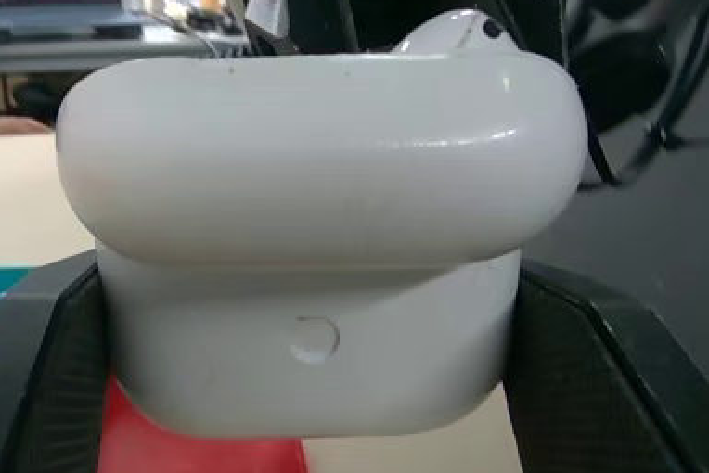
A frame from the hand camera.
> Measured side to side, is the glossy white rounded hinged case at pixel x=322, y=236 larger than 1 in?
Yes
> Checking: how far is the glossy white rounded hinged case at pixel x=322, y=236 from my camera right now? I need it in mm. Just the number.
74
